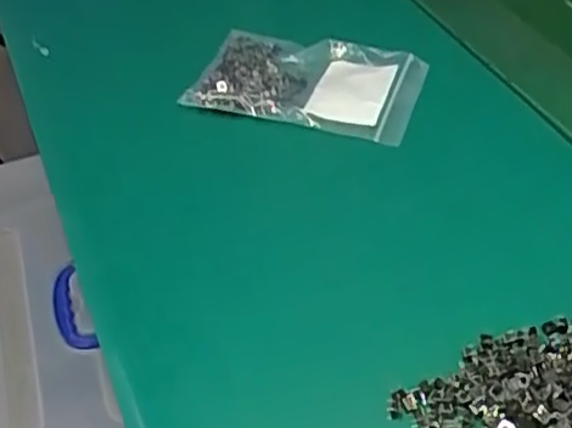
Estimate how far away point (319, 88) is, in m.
0.507
